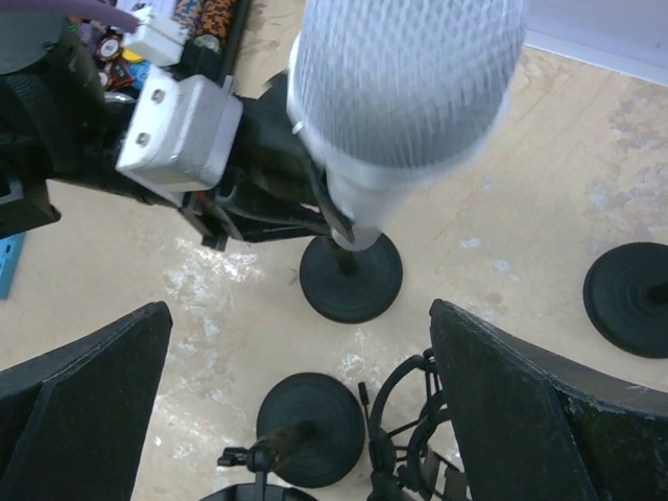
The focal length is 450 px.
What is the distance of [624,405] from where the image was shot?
68 mm

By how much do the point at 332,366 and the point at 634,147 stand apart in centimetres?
39.2

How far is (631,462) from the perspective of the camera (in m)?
0.063

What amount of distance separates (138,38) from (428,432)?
8.57 inches

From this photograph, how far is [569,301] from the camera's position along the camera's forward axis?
46.2cm

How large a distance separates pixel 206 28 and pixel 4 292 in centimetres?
42.3

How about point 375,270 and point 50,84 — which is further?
point 375,270

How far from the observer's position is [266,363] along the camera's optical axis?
483 millimetres

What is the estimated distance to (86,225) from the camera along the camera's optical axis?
0.561 metres

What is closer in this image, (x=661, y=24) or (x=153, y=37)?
(x=153, y=37)

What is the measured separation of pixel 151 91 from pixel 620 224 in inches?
18.41

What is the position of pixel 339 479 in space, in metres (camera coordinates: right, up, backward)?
(0.005, -0.221, -0.434)

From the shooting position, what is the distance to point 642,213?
47.7cm

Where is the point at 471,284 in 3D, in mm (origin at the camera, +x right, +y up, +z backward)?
(141, -35, -479)

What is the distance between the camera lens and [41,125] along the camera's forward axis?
0.219 metres

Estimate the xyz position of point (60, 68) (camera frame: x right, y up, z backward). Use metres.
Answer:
(-0.128, 0.085, -0.203)

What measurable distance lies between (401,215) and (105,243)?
36.4cm

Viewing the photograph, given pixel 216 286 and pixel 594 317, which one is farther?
pixel 216 286

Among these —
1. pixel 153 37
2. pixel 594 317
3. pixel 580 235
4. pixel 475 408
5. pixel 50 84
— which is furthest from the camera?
pixel 580 235

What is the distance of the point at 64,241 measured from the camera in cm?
56.0

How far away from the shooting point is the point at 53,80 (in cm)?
20.3

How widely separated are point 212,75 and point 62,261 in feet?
1.560

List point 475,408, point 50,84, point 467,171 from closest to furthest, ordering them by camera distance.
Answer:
point 475,408 < point 50,84 < point 467,171
